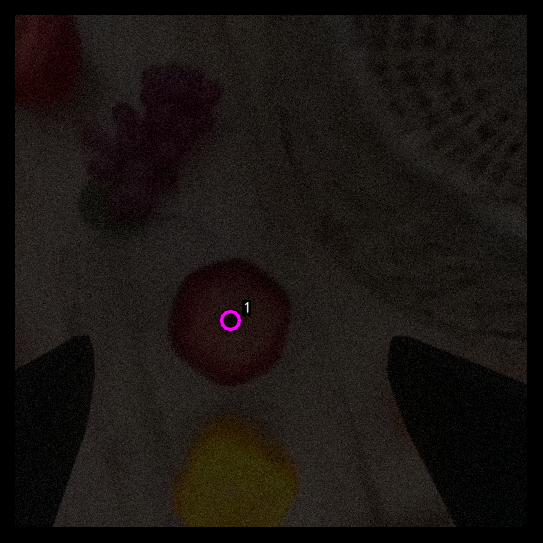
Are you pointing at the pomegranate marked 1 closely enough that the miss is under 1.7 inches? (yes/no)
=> No
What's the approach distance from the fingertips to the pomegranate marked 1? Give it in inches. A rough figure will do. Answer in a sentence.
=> In the gripper's forward direction, the gap from the tips to the pomegranate marked 1 measures 6 inches.
